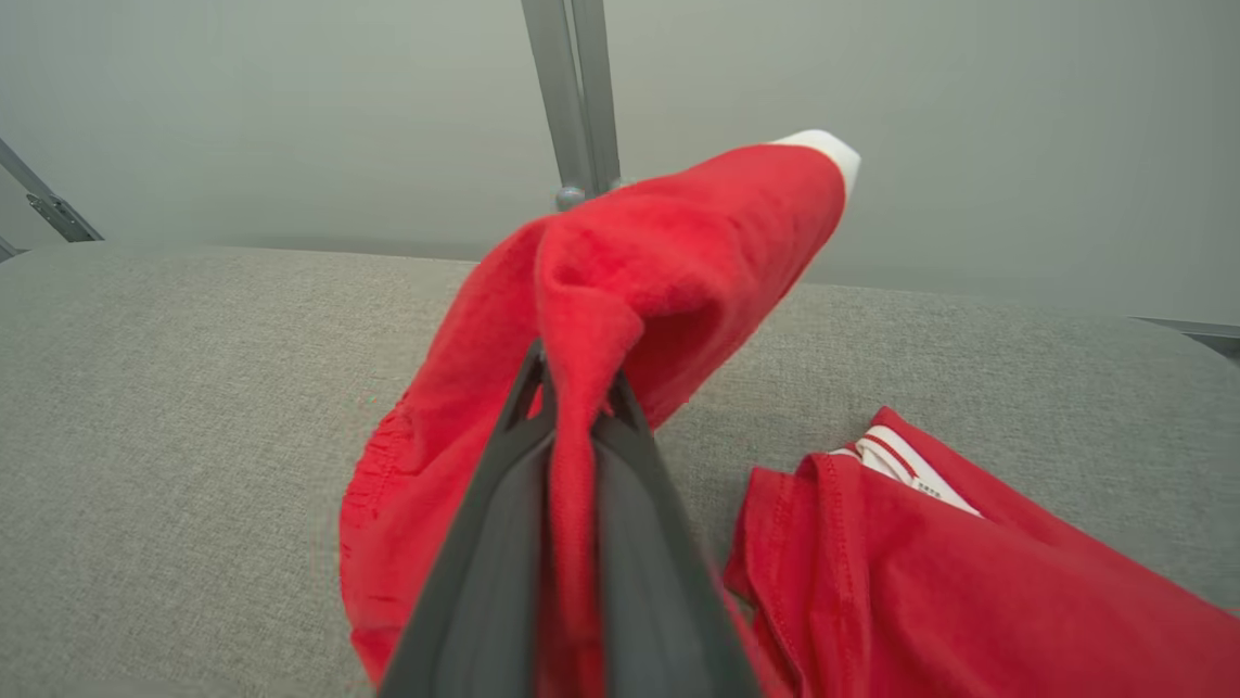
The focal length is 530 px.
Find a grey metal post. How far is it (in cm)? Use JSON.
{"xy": [566, 59], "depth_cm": 48.9}
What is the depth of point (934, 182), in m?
0.494
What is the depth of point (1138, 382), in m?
0.250
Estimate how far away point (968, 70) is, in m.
0.411
